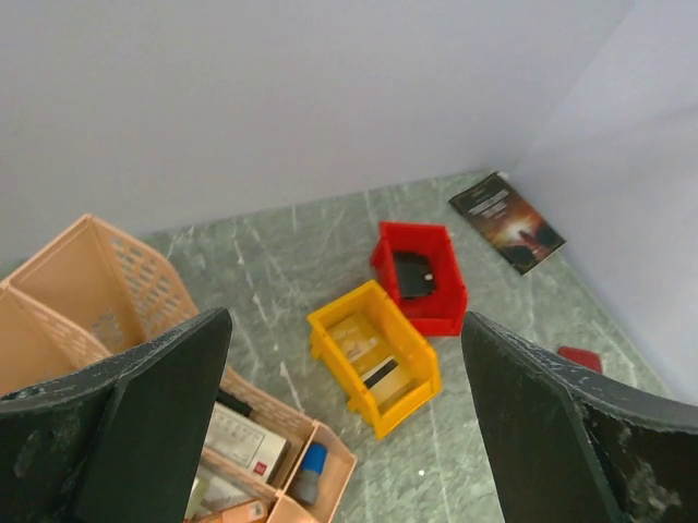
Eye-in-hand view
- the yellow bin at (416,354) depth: 59.9 cm.
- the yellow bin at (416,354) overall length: 18.4 cm.
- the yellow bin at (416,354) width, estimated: 12.5 cm.
